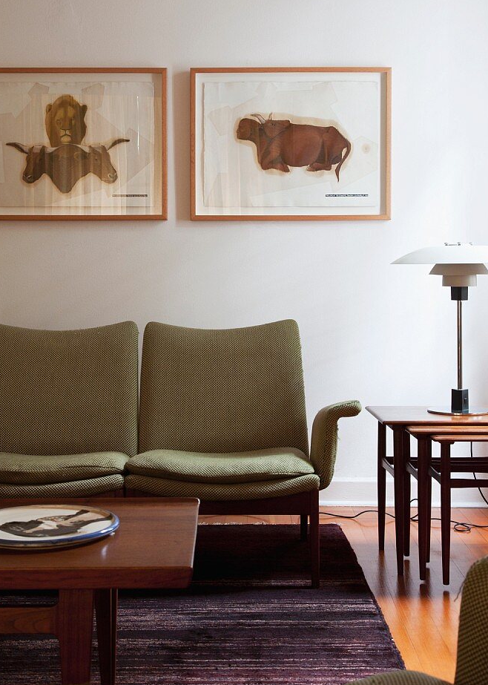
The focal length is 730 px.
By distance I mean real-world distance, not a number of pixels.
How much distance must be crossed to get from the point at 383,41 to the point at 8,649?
308 centimetres

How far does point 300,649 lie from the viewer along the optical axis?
6.85 ft

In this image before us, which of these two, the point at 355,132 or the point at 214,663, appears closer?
the point at 214,663

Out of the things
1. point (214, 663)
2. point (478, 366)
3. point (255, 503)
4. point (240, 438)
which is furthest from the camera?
point (478, 366)

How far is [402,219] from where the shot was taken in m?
3.61

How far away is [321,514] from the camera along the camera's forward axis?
3549 millimetres

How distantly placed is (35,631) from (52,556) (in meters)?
0.16

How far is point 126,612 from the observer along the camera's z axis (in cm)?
234

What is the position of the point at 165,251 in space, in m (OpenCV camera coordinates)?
(-0.39, -0.45, 3.62)

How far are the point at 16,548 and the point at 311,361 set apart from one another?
2.17 meters

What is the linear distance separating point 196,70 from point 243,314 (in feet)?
3.97

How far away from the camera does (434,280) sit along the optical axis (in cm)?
362

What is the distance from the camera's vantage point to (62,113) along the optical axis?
356cm

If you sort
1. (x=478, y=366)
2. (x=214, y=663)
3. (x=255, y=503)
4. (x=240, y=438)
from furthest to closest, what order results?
(x=478, y=366), (x=240, y=438), (x=255, y=503), (x=214, y=663)

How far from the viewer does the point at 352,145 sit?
357 centimetres

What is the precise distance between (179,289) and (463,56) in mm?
1810

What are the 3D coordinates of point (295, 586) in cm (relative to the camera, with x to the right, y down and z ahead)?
(18, 86, 259)

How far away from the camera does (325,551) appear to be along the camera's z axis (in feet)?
9.72

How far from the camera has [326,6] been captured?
3.55 meters

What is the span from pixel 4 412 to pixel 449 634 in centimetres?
196

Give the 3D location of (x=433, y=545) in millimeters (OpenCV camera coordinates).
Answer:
(797, 854, 3085)

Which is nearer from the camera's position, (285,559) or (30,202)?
(285,559)
